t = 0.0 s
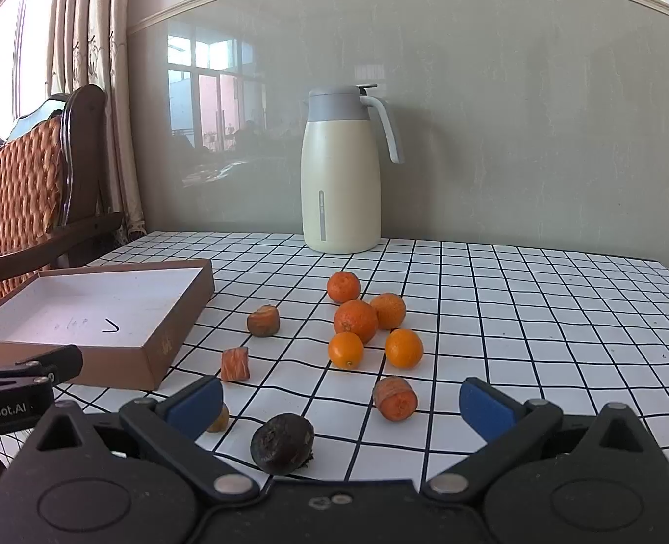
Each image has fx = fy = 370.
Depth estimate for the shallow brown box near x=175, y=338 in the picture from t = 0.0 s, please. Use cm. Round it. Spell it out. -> thirty-four centimetres
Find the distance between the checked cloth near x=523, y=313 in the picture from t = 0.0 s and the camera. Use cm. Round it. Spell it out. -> thirty-nine centimetres
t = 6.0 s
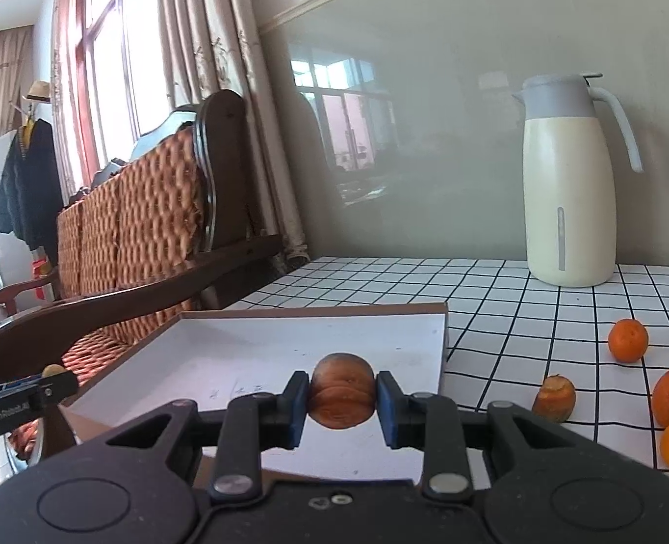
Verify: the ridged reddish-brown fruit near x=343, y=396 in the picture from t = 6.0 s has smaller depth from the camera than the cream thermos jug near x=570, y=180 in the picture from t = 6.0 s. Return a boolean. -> true
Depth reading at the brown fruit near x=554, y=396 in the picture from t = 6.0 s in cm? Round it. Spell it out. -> twenty-one centimetres
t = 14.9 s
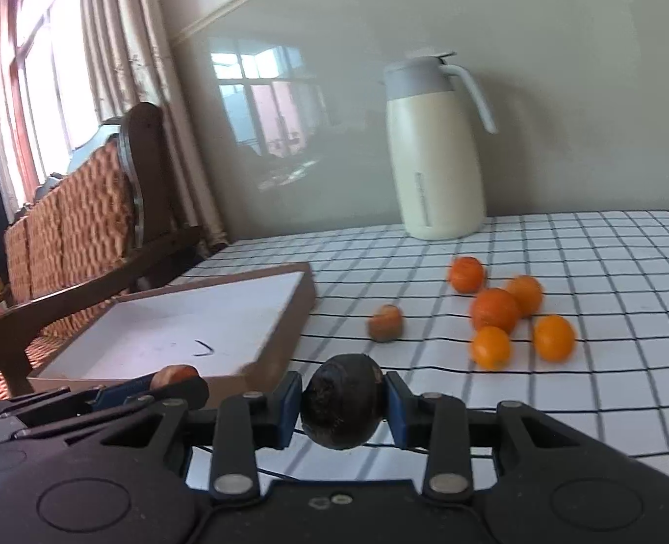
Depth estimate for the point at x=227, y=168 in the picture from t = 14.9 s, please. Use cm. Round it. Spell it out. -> eighty-two centimetres
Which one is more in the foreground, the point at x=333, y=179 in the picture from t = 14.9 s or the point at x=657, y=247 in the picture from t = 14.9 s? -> the point at x=657, y=247 in the picture from t = 14.9 s
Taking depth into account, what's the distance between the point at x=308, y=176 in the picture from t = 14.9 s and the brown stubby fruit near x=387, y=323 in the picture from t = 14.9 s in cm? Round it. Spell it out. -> forty-nine centimetres
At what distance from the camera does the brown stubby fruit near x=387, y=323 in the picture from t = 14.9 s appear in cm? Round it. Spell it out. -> thirty-two centimetres
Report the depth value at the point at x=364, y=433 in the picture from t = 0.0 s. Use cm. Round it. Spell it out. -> twenty-four centimetres
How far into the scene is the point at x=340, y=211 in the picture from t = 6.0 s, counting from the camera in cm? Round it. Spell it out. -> seventy-five centimetres
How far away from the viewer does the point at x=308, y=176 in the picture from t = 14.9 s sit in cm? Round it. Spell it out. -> seventy-four centimetres
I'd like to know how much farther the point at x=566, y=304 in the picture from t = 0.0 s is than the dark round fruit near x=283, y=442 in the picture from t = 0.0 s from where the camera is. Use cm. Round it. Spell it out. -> twenty centimetres
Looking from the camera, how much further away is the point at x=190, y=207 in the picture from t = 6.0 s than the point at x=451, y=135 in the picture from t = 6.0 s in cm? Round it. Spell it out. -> fourteen centimetres
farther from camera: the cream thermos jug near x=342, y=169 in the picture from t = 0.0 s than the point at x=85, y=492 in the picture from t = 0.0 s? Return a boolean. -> true
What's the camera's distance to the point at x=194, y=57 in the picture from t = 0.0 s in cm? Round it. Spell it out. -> sixty-eight centimetres
